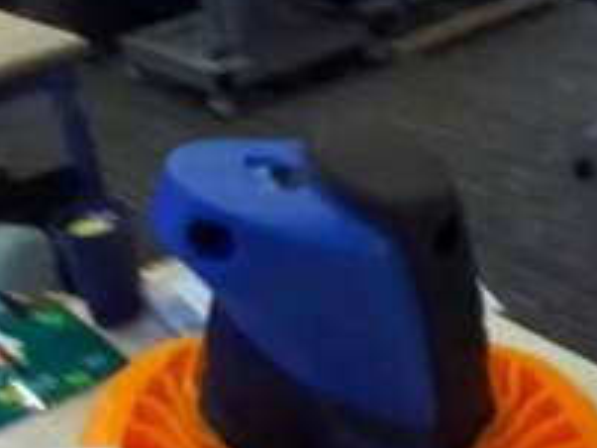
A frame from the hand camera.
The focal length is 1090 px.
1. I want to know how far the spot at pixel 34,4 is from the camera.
Roughly 491.4 centimetres.
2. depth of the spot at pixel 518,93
Roughly 378.9 centimetres.
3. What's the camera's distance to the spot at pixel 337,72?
Roughly 426.2 centimetres.
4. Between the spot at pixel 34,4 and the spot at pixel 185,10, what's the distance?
Roughly 66.9 centimetres.
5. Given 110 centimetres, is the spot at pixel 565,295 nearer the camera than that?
No.
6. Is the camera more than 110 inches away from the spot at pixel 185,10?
Yes.
